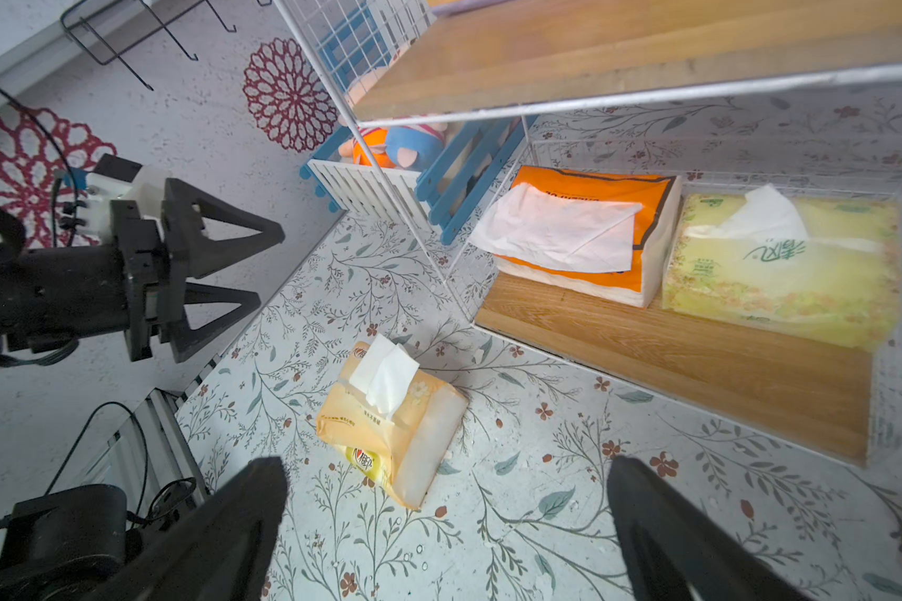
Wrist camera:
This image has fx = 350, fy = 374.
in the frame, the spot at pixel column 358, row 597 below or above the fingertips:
below
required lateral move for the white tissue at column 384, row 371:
left
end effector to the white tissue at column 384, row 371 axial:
0.171 meters
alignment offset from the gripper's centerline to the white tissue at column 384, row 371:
left 0.053 meters, then down 0.110 meters
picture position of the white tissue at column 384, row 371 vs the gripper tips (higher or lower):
higher
